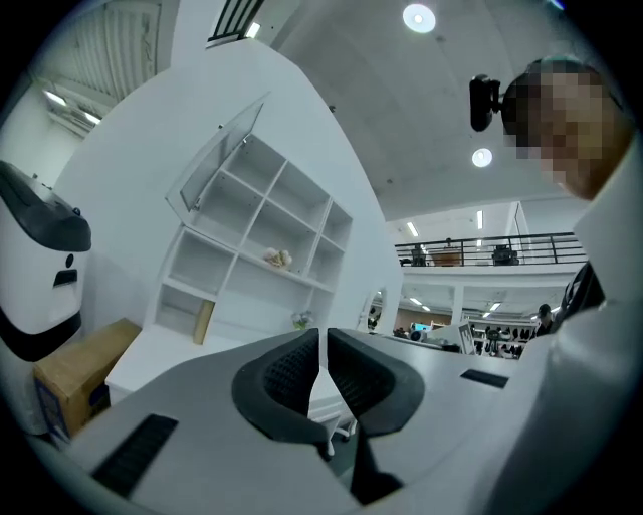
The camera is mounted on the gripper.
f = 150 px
Operator: Is the surface at (377,303) set back farther from the camera than the door at (216,156)? Answer yes or no.
Robot: yes
Operator: Is the surface at (412,195) set back farther from the camera than the surface at (184,247)? Answer yes or no.
Robot: yes
Operator: Is the surface at (202,280) set back farther from the camera than the surface at (383,226)? Answer yes or no.
Robot: no
Operator: Is the surface at (421,132) set back farther from the camera than the surface at (201,216)? Answer yes or no.
Robot: yes
